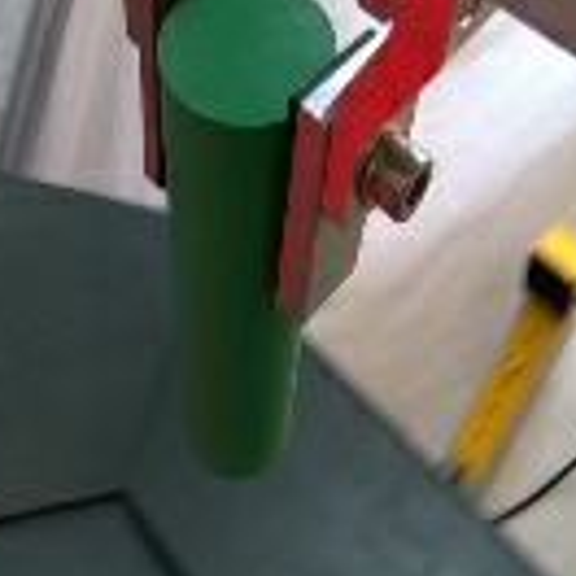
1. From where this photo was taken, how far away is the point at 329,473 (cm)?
59.2 cm
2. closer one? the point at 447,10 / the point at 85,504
the point at 447,10
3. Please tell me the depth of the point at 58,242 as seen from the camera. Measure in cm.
57.4 cm
